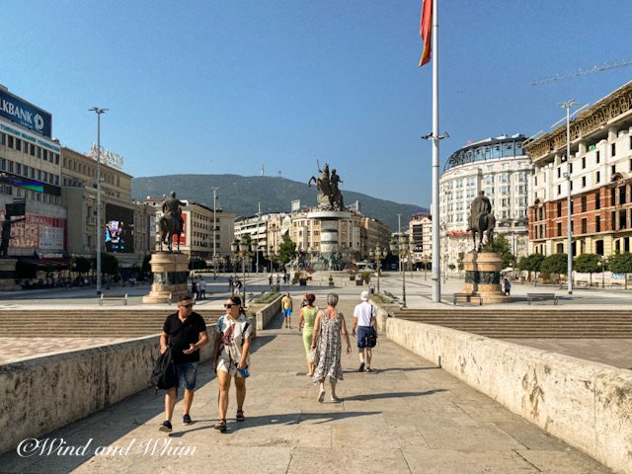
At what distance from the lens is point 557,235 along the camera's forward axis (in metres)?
74.9

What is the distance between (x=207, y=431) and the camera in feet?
20.3

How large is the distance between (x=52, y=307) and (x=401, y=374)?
23846 millimetres

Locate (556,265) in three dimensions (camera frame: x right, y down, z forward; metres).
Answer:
(27.36, 3.20, 54.03)

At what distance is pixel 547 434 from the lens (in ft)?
19.9

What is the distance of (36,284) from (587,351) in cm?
5109

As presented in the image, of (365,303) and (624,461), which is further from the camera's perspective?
(365,303)

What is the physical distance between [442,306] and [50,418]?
75.4 ft

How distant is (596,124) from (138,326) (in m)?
64.7

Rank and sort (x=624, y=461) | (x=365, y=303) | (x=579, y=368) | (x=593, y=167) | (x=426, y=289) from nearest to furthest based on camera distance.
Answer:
(x=624, y=461) < (x=579, y=368) < (x=365, y=303) < (x=426, y=289) < (x=593, y=167)

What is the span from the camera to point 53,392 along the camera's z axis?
6387mm

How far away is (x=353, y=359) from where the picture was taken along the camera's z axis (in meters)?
12.8

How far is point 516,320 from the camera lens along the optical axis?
2264 centimetres

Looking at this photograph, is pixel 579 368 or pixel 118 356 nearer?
pixel 579 368

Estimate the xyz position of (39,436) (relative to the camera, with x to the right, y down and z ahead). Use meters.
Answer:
(-3.52, 2.54, 6.03)

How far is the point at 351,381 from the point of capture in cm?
958

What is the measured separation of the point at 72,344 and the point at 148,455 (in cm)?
1586

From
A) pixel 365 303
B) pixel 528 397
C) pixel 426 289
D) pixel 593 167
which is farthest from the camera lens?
pixel 593 167

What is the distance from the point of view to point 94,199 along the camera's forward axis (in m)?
73.4

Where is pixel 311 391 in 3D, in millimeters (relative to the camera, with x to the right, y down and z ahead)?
(-80, 2769, 8508)

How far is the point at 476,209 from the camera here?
1255 inches

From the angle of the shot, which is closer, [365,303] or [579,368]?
[579,368]

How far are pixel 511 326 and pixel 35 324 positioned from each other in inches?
896
